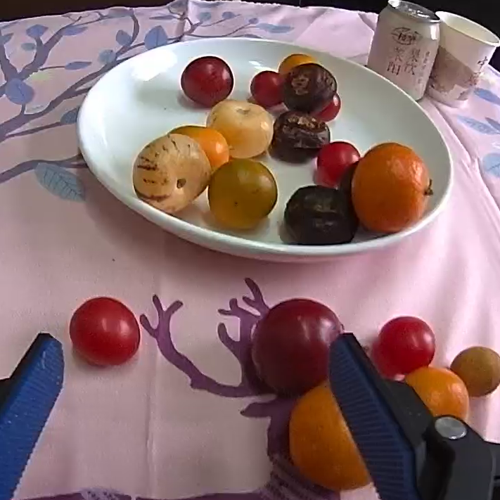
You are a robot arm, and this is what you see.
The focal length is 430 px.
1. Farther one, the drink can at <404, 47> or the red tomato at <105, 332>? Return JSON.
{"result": "drink can"}
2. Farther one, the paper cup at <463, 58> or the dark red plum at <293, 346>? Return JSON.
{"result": "paper cup"}
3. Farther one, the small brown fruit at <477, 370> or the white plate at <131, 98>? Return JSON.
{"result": "white plate"}
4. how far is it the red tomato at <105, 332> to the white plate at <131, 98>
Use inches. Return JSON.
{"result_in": 7.9}
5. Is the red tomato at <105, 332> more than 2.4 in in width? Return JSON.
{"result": false}
